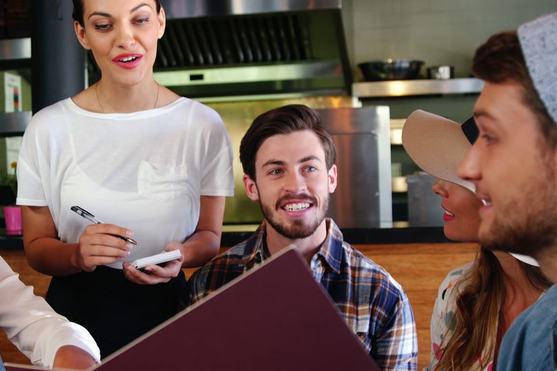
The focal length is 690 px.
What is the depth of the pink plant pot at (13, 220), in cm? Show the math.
Endpoints: (11, 205), (14, 235)
Actual span ≈ 14.6 cm
Span in pixels = √((14 − 11)² + (235 − 205)²) = 30 px
Depth = focal length × actual span ÷ span in pixels = 690 × 14.6 ÷ 30 = 335.8 cm
